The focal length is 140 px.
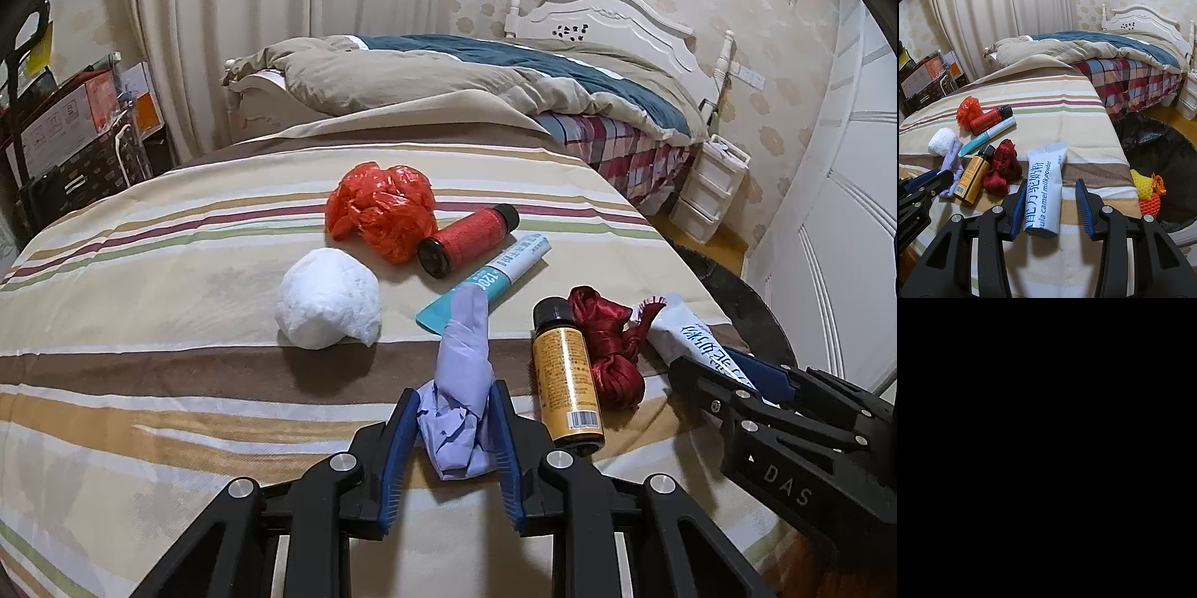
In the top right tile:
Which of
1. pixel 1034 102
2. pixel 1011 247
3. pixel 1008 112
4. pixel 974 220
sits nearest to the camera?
pixel 974 220

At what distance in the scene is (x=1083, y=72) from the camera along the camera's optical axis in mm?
434

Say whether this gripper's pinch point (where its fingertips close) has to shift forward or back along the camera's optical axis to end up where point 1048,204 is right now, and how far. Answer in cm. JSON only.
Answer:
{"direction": "back", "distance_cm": 4.3}

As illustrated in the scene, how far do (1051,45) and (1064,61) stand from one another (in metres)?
0.08

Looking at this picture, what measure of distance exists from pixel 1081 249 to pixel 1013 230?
6.3cm

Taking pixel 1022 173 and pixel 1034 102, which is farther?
pixel 1034 102

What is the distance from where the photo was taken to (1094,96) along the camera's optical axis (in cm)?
22.7

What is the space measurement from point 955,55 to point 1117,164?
1977 millimetres

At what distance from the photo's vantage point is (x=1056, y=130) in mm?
180

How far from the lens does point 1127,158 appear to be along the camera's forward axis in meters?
0.31

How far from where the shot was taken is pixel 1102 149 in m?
0.15

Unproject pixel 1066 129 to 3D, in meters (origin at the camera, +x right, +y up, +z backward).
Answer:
(0.023, 0.026, -0.179)

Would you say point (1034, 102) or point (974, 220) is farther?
point (1034, 102)

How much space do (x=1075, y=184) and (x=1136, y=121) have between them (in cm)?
25.7

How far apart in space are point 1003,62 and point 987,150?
0.53 meters

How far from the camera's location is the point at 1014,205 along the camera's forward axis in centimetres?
8.0

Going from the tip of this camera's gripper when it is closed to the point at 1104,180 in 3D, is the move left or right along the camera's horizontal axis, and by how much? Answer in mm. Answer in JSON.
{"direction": "right", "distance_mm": 48}

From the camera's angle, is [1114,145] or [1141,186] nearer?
[1114,145]

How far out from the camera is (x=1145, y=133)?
0.29 metres

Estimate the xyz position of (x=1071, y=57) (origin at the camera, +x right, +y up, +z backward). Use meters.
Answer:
(0.076, 0.304, -0.396)

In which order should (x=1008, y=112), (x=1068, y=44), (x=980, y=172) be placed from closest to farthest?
(x=980, y=172) < (x=1008, y=112) < (x=1068, y=44)

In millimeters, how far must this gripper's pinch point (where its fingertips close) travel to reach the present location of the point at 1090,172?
39

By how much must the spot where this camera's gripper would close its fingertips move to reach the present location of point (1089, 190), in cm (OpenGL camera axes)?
(3.2, -0.2, 0.7)

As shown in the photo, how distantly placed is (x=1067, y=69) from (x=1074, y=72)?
2.1 cm

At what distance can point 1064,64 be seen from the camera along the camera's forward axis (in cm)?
30.4

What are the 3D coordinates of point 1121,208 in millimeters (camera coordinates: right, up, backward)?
(65, -53, -105)

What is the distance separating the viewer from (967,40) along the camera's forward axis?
1160 millimetres
